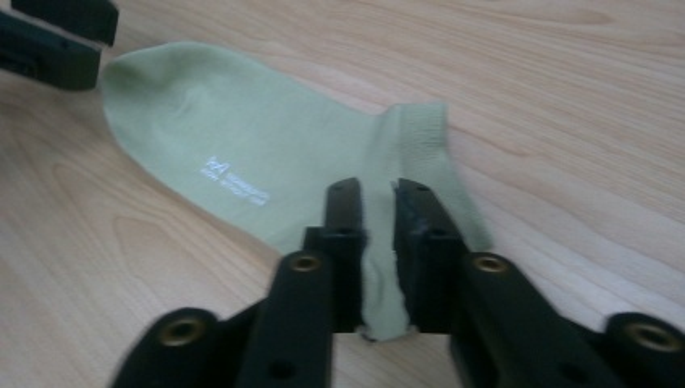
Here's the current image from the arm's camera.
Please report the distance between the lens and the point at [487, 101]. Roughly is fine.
17 centimeters or so.
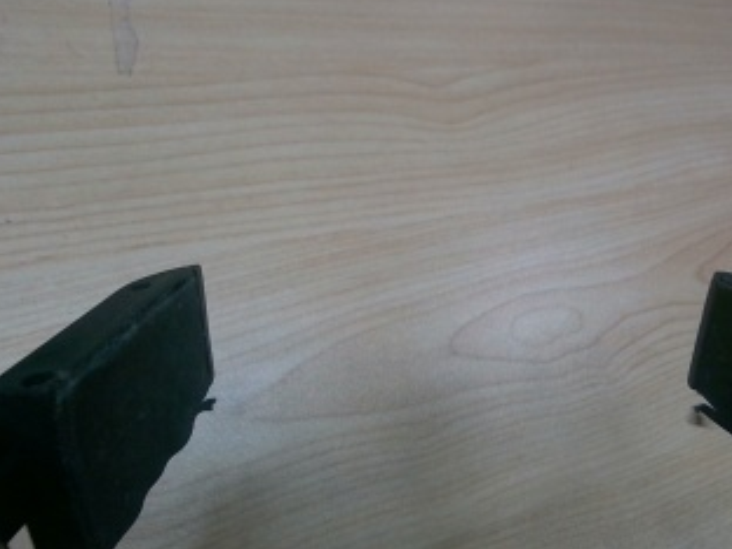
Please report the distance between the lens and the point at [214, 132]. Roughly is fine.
18 centimeters or so.
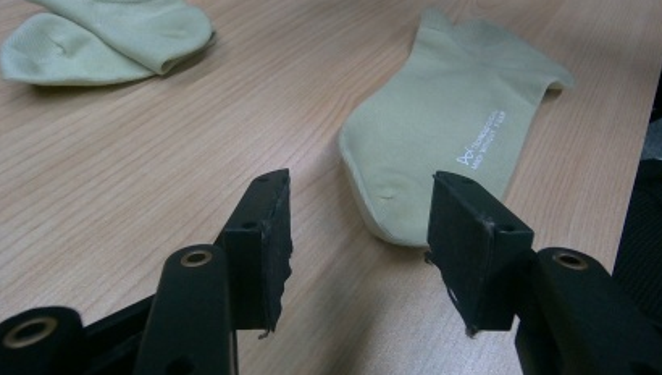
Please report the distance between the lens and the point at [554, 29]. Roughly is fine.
26 centimeters or so.
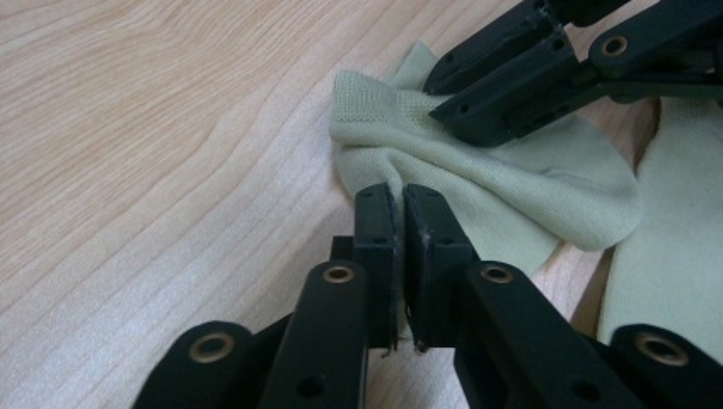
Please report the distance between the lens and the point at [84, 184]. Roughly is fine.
11 centimeters or so.
